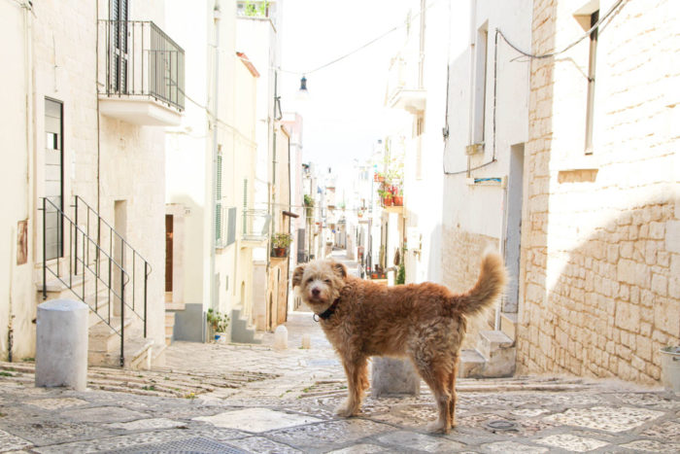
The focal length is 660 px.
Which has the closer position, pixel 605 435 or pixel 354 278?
pixel 605 435

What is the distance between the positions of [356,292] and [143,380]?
3.60 metres

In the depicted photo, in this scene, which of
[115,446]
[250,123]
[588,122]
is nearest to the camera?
[115,446]

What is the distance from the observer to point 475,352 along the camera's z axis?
9.41 metres

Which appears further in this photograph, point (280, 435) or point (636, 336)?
point (636, 336)

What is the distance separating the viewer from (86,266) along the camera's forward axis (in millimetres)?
9609

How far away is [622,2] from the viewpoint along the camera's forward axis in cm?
625

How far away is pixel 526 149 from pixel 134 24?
6.81 metres

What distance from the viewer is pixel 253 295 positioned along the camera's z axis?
26.0m

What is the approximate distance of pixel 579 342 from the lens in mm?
6926

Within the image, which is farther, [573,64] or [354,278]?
[573,64]

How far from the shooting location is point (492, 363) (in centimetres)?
881

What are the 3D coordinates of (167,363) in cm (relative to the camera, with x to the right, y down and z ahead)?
(-332, 262, 1269)

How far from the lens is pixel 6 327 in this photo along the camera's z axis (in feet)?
23.3

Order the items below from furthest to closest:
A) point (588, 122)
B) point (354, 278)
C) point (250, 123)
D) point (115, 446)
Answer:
point (250, 123), point (588, 122), point (354, 278), point (115, 446)

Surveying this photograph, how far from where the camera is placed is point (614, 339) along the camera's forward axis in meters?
6.12

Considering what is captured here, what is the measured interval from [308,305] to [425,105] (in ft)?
51.8

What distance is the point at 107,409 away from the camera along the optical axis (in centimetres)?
505

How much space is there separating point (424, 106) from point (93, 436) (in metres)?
17.5

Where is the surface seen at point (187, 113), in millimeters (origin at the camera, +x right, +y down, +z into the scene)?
(-4026, -2991, 17344)

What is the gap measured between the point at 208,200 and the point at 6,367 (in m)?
11.4

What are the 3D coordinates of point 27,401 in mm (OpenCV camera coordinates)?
(-2443, 1360, 5156)

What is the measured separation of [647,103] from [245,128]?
64.8ft
